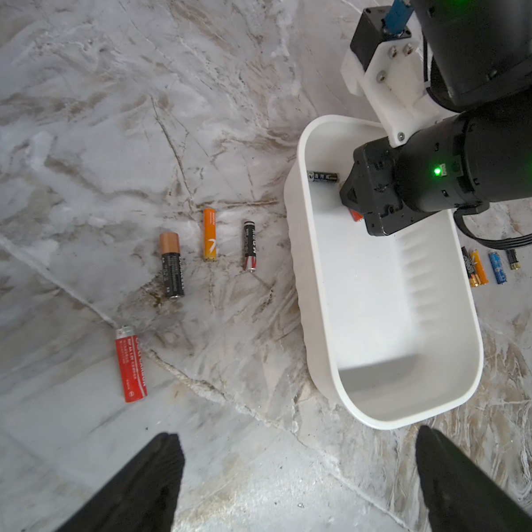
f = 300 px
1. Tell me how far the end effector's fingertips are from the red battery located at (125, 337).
0.173 metres.
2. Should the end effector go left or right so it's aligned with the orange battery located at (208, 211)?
Left.
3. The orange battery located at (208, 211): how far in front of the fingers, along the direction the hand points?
0.190 metres.
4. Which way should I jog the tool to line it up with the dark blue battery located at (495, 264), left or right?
Right.
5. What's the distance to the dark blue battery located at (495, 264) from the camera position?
0.415 metres.
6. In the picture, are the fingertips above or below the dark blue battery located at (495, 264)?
Below.
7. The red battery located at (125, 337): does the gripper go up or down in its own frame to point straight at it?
Down.
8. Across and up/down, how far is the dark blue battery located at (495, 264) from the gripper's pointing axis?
Right by 0.272 metres; down by 0.085 metres.
